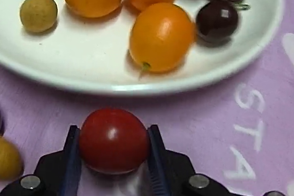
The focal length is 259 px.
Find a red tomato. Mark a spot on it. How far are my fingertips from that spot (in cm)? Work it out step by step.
Where the fingertips would meet: pixel (118, 139), depth ≈ 12.9 cm
Red tomato: pixel (114, 140), depth ≈ 10.2 cm
Ahead = object depth − fingertip depth = 10.2 − 12.9 = -2.7 cm
Right of the fingertips ≈ -0.2 cm
Down from the fingertips ≈ -0.7 cm
Distance = √(ahead² + right² + down²) = √((-2.7)² + (-0.2)² + (-0.7)²) = 2.8 cm
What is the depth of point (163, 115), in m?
0.144
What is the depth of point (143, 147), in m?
0.107
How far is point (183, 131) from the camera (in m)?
0.138
